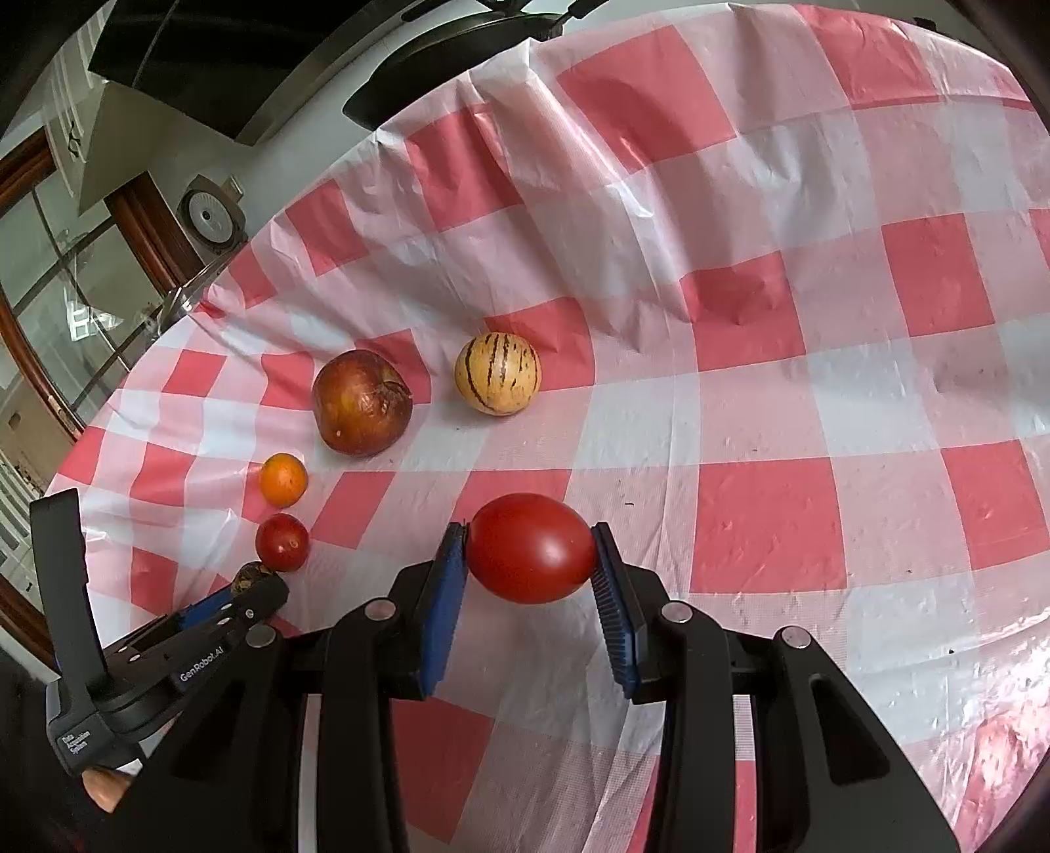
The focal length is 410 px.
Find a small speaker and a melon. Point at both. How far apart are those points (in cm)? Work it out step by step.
Small speaker: at (210, 217), depth: about 77.3 cm
Melon: at (498, 374), depth: about 20.1 cm
Gap across the image: about 108.4 cm
Depth gap = 77.3 - 20.1 = 57.2 cm
Straight-line distance = sqrt(gap across the image^2 + depth gap^2) = sqrt(108.4^2 + 57.2^2) = 122.6 cm
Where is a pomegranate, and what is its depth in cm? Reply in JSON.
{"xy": [361, 411], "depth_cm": 22.4}
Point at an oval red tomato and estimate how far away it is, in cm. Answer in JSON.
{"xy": [530, 548], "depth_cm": 9.9}
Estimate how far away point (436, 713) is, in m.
0.121
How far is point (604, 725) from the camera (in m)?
0.100
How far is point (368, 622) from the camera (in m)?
0.069
